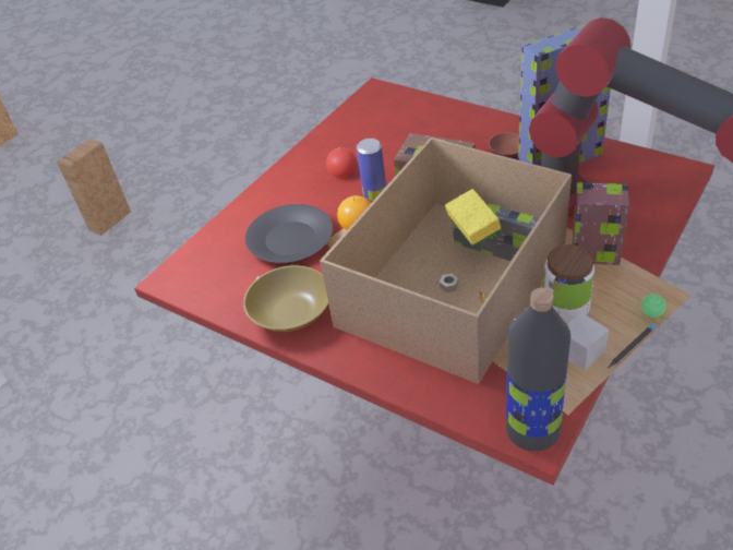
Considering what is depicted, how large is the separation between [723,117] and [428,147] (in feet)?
1.816

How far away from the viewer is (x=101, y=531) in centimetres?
213.7

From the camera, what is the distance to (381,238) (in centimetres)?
151.2

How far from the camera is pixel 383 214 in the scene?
4.885 ft

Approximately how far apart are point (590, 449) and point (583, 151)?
877 mm

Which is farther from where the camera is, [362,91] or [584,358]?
[362,91]

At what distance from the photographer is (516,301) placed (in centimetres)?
138.1

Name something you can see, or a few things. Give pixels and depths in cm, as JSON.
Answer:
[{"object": "plate", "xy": [288, 232], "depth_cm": 167.0}, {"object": "bottle", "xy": [537, 373], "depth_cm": 109.3}, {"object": "block", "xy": [586, 341], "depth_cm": 129.8}, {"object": "bowl", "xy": [505, 144], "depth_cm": 181.4}]

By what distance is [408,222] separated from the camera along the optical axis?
5.237 feet

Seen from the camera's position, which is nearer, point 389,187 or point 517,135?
point 389,187

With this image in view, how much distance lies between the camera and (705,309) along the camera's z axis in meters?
2.446

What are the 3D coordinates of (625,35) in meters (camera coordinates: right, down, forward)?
(0.465, -0.430, 1.381)

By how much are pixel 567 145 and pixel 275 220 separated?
633 millimetres

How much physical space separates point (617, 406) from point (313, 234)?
1114 mm

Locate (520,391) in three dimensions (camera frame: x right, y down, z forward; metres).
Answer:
(0.226, 0.171, 1.137)

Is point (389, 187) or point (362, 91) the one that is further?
point (362, 91)

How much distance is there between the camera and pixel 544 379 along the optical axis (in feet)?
3.610

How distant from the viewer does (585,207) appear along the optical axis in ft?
4.641
